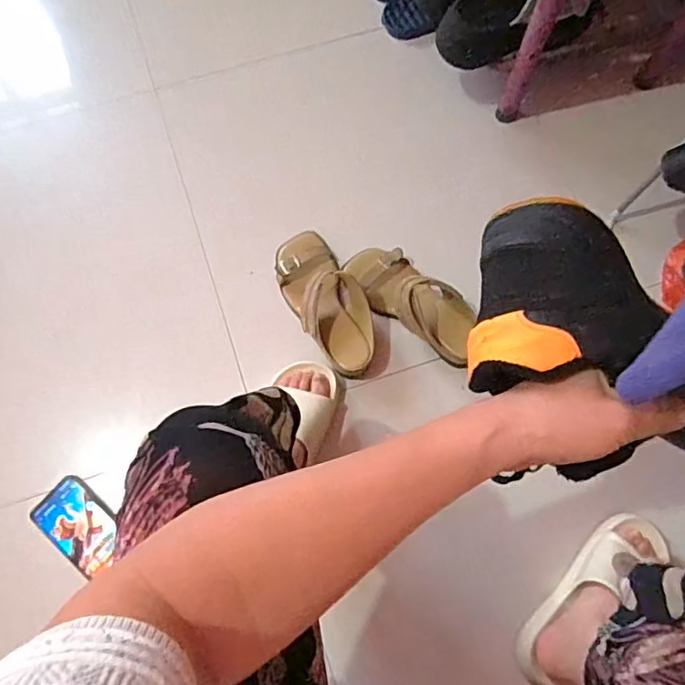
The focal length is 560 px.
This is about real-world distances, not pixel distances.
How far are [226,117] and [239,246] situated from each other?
0.877ft

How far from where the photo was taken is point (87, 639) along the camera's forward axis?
21.2 cm

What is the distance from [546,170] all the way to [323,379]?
542mm

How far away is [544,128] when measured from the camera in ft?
3.137

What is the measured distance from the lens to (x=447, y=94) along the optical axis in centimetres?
98.2

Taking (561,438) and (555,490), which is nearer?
(561,438)

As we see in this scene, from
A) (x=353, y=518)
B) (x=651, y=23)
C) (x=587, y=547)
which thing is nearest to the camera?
(x=353, y=518)

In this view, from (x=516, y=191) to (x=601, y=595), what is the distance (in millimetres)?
635

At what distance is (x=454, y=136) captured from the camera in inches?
39.22

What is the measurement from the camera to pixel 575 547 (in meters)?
0.778

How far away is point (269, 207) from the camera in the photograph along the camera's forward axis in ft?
3.176

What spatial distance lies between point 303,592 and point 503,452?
126 millimetres

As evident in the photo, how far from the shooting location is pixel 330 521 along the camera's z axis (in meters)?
0.278

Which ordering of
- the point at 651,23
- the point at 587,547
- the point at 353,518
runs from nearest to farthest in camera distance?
the point at 353,518 → the point at 587,547 → the point at 651,23

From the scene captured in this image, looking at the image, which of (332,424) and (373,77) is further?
(373,77)

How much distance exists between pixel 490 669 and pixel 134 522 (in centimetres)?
63.0

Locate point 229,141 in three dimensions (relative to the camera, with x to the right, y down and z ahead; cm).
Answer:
(-19.9, -35.6, 98.9)

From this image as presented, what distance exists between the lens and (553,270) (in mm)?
340

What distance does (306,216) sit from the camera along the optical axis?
0.980 meters

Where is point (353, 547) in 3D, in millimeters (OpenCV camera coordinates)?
(6, 103, 281)

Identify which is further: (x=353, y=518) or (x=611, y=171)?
(x=611, y=171)

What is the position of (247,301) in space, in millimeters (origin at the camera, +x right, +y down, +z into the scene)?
(-147, -63, 863)

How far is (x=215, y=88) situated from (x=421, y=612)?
0.922 metres
